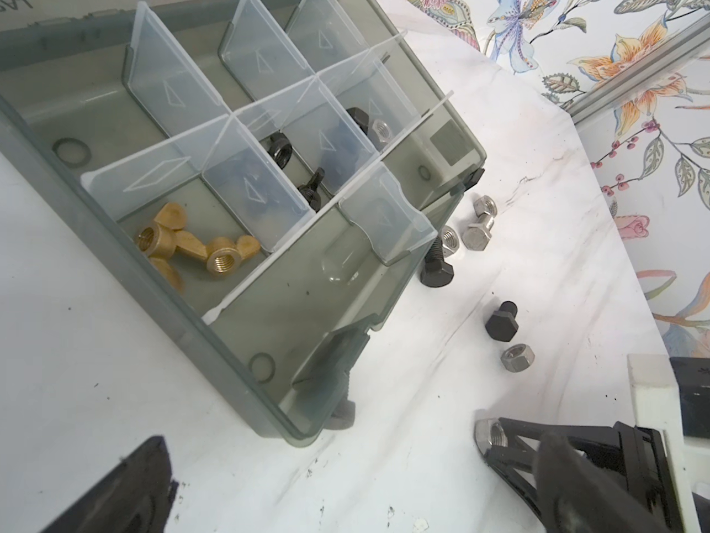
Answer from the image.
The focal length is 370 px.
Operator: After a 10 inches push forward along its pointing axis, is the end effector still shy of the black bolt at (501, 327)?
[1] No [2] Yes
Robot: 1
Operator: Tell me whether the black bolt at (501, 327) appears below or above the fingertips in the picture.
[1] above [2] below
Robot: 1
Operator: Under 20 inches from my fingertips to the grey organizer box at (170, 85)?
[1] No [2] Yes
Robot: 2
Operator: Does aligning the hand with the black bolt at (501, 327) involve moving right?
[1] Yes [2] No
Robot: 1
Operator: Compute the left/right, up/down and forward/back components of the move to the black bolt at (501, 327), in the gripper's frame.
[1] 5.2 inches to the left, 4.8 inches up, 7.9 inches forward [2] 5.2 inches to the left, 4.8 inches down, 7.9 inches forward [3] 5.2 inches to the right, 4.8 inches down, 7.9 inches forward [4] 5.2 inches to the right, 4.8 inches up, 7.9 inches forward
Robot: 3
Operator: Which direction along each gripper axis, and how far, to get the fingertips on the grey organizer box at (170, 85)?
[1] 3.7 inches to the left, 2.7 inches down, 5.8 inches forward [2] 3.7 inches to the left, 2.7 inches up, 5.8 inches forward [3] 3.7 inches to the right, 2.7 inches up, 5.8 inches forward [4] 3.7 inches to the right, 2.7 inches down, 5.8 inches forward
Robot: 2
